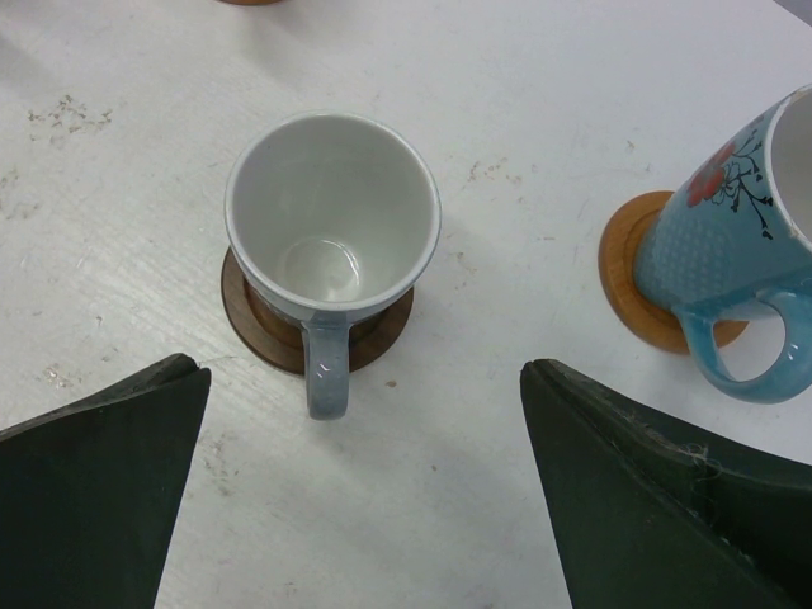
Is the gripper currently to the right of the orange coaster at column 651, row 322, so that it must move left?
Nope
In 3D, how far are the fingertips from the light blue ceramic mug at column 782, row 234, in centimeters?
Roughly 15.3 cm.
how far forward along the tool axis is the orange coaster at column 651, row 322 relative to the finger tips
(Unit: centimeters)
Looks like 9.0 cm.
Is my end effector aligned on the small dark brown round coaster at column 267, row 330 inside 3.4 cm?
Nope
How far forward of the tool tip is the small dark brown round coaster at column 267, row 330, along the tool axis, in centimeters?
Roughly 6.9 cm ahead of the tips.
